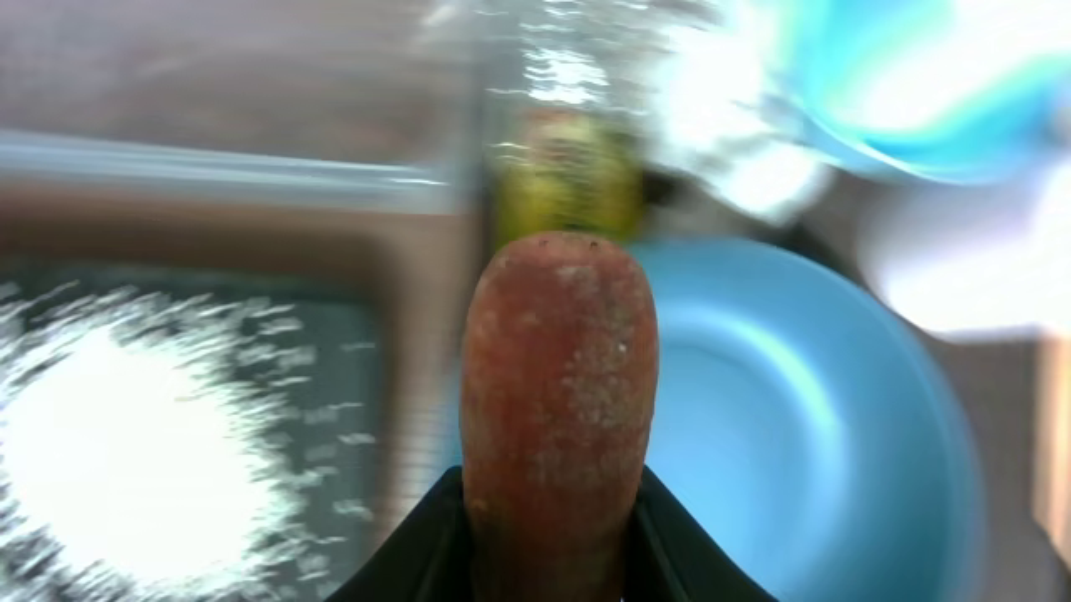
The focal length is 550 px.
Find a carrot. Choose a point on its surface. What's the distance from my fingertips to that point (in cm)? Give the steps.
Where the fingertips would meet: at (534, 494), depth ~ 9.5 cm
Carrot: at (559, 377), depth ~ 6.9 cm
Ahead = object depth - fingertip depth = 6.9 - 9.5 = -2.6 cm
Right of the fingertips ~ 0.3 cm
Down from the fingertips ~ -2.4 cm
Total distance = sqrt(ahead**2 + right**2 + down**2) = sqrt((-2.6)**2 + 0.3**2 + (-2.4)**2) = 3.6 cm
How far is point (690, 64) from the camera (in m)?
0.200
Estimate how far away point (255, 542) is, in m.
0.239
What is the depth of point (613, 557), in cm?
6.4
